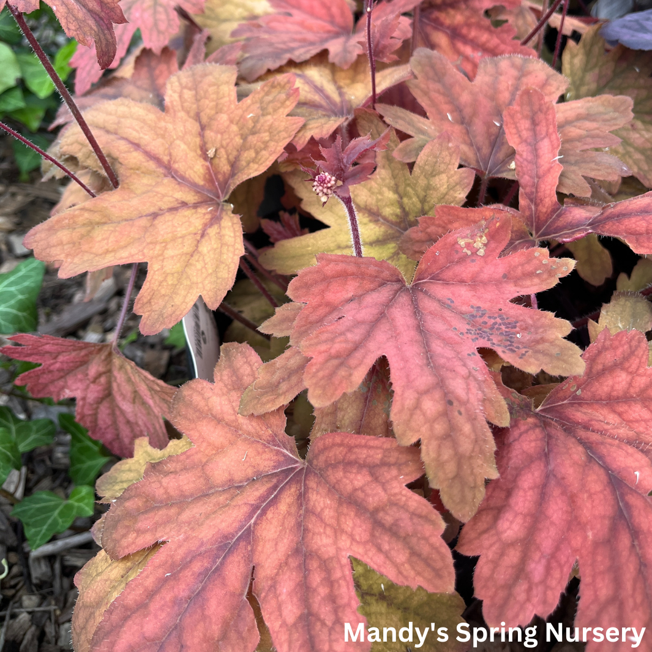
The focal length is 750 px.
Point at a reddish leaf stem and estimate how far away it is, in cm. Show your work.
Pixel: (63, 93)
Edges: (8, 2), (117, 187)
Apparent span = √((117 − 8)² + (187 − 2)²) = 215 px
Actual span ≈ 7.2 cm
Distance from the camera = focal length × actual span / apparent span = 750 × 7.2 / 215 = 25.1 cm
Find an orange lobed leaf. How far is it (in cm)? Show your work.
Pixel: (434, 343)
Edges: (288, 294), (580, 370)
Apparent span = √((580 − 288)² + (370 − 294)²) = 302 px
Actual span ≈ 8.5 cm
Distance from the camera = focal length × actual span / apparent span = 750 × 8.5 / 302 = 21.1 cm
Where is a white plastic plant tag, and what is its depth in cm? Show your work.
Pixel: (202, 340)
Edges: (197, 299), (207, 380)
Apparent span = √((207 − 197)² + (380 − 299)²) = 82 px
Actual span ≈ 3.0 cm
Distance from the camera = focal length × actual span / apparent span = 750 × 3.0 / 82 = 27.4 cm
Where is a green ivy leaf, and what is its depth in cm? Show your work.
Pixel: (52, 513)
Edges: (22, 524), (94, 495)
Apparent span = √((94 − 22)² + (524 − 495)²) = 78 px
Actual span ≈ 3.3 cm
Distance from the camera = focal length × actual span / apparent span = 750 × 3.3 / 78 = 31.7 cm
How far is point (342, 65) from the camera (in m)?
0.296
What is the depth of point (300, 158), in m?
0.279
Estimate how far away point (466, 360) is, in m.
0.208
